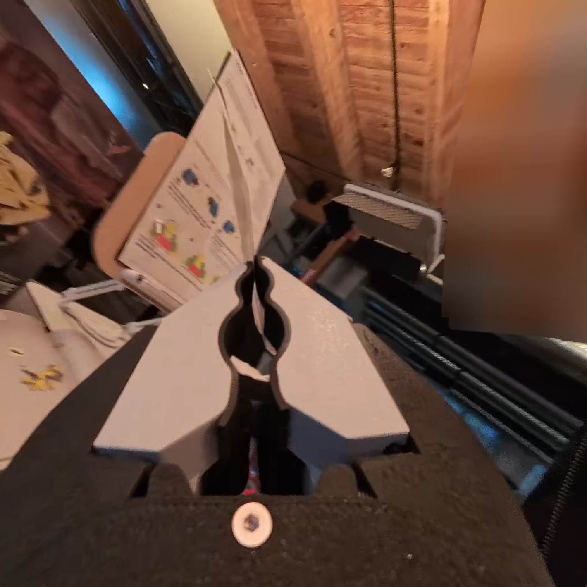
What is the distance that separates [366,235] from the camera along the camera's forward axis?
1.09 m

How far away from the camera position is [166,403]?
0.07m

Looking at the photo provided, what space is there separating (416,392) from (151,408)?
0.194 feet

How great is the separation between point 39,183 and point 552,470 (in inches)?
19.04

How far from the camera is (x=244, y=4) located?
3.56m

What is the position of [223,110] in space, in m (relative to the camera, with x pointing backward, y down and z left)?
(-0.567, -0.316, 0.124)

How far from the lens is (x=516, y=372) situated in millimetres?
4865

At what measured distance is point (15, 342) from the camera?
295mm

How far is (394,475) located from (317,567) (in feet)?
0.07

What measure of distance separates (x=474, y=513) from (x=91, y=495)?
64 millimetres

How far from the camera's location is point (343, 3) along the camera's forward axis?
293.7 centimetres

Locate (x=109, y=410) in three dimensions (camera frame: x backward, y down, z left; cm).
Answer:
(-6.7, 2.5, 4.0)

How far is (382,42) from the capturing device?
9.835 ft

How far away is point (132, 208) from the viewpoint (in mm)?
434

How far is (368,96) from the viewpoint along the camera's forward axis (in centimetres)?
358.0

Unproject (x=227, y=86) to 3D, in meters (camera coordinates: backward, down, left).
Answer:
(-0.570, -0.359, 0.118)
